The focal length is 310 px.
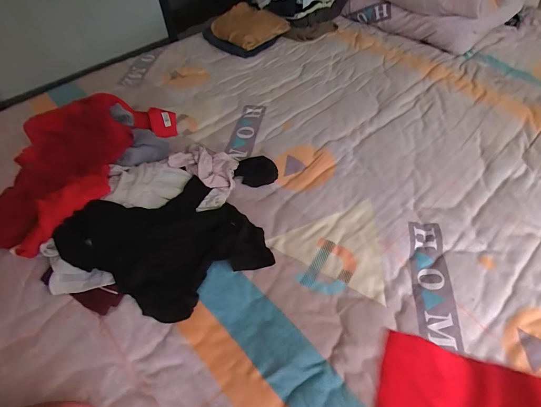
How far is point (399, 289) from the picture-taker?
23.21 inches

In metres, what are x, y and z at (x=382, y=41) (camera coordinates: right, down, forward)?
(0.425, -0.613, 1.167)

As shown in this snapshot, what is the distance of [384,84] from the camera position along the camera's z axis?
3.196 feet

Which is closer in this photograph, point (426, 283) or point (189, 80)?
point (426, 283)

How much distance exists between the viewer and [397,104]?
2.991ft

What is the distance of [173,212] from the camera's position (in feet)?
2.227

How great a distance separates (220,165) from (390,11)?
917 mm

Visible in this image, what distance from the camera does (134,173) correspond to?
0.720 meters

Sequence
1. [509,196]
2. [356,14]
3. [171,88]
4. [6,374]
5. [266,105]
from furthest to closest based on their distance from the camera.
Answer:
[356,14] > [171,88] > [266,105] > [509,196] > [6,374]

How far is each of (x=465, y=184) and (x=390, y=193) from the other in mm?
189

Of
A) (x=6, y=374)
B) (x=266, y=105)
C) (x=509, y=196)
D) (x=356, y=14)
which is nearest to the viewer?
(x=6, y=374)

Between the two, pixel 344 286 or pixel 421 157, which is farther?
pixel 421 157

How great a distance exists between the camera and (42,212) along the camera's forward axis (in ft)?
2.015

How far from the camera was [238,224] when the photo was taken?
66.2cm

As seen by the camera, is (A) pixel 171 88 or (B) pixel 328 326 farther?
(A) pixel 171 88

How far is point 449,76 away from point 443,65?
6.4cm

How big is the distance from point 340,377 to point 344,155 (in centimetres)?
50.9

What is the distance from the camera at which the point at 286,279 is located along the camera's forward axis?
59.7cm

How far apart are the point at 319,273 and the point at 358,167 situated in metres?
0.311

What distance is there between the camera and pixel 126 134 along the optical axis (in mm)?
769

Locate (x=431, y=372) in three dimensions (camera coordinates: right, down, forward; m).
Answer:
(0.151, 0.158, 0.288)

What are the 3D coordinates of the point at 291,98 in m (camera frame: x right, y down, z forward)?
(0.066, -0.330, 0.973)

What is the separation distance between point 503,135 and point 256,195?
697 millimetres
